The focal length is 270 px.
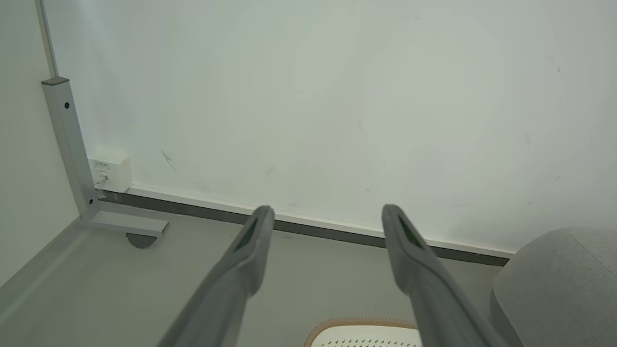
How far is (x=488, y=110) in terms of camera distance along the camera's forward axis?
24.81 inches

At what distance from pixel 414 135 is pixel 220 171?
0.51 meters

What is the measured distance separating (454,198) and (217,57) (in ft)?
2.33

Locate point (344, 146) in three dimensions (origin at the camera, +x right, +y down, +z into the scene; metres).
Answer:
(0.093, -0.069, 0.689)

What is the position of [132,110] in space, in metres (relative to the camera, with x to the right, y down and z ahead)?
(-0.423, -0.152, 0.670)

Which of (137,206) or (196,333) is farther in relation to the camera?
(137,206)

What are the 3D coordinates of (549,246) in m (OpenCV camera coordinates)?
(0.503, 0.152, 0.515)

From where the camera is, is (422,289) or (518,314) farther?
(518,314)

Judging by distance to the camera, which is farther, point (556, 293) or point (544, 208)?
point (544, 208)

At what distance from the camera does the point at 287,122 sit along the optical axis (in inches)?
26.26

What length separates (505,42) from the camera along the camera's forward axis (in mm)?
562

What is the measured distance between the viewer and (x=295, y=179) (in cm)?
74.1

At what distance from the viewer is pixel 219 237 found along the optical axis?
75.7cm

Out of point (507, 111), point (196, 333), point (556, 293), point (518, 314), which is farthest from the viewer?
point (507, 111)

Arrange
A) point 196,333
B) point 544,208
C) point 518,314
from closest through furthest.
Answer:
1. point 196,333
2. point 518,314
3. point 544,208

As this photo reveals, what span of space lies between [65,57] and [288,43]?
0.51 meters

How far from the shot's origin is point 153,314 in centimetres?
53.8

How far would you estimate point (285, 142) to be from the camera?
0.69 m

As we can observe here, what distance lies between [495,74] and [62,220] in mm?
998

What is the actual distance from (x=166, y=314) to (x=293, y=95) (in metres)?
0.55

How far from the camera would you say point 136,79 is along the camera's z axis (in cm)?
63.6

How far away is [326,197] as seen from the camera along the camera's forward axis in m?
0.77

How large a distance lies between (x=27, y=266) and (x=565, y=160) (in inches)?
49.58
